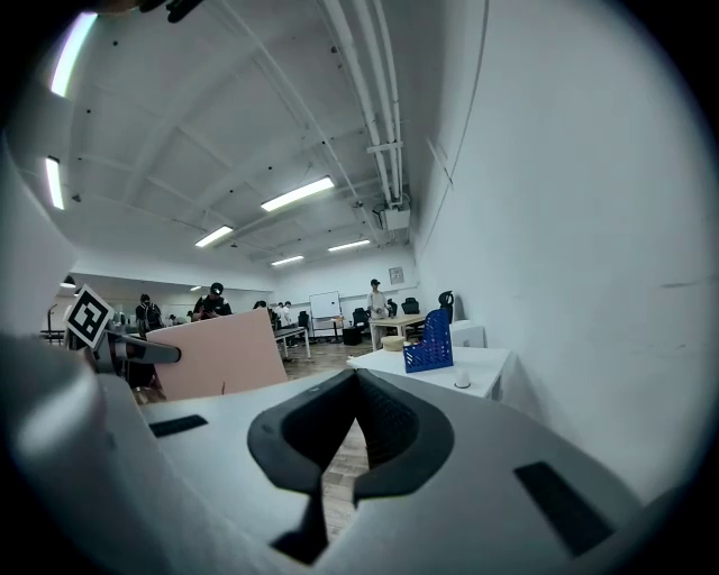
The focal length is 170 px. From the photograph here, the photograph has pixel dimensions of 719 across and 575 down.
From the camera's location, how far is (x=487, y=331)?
1162 millimetres

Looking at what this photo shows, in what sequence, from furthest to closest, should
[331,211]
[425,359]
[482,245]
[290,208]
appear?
[331,211] → [290,208] → [482,245] → [425,359]

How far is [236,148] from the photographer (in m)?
1.94

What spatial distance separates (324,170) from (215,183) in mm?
2209

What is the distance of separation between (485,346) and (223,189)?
4.80 meters

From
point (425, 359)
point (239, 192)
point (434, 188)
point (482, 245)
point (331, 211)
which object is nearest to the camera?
point (425, 359)

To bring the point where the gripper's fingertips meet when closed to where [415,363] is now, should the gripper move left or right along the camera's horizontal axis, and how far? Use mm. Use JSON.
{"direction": "right", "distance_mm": 341}

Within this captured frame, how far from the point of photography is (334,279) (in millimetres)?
6188

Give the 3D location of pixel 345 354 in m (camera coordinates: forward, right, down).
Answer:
(4.034, -0.267, 1.727)

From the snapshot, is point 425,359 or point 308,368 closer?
point 425,359

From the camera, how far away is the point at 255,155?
2.17 meters

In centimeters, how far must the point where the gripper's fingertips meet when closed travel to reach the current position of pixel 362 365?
108.1

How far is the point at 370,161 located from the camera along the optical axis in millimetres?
2740

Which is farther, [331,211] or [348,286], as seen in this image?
[348,286]

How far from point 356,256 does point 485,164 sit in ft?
17.74

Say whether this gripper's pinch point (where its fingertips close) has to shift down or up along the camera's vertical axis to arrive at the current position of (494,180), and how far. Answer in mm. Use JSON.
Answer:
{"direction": "up", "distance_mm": 649}

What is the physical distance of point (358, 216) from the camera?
4.41 m

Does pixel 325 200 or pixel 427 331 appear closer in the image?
pixel 427 331

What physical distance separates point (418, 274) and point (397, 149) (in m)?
4.34

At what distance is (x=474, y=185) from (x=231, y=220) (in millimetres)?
5090

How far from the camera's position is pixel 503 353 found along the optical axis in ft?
2.52

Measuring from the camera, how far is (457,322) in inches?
56.59

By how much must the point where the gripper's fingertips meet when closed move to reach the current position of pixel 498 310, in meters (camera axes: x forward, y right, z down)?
(0.869, 1.002, 0.125)

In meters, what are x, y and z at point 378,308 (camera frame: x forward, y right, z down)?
(3.943, 0.516, 0.547)

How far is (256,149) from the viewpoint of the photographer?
2077mm

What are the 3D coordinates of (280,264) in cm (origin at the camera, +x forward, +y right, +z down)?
(652.4, -308.6, -84.2)

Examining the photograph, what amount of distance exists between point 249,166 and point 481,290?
150.57 inches
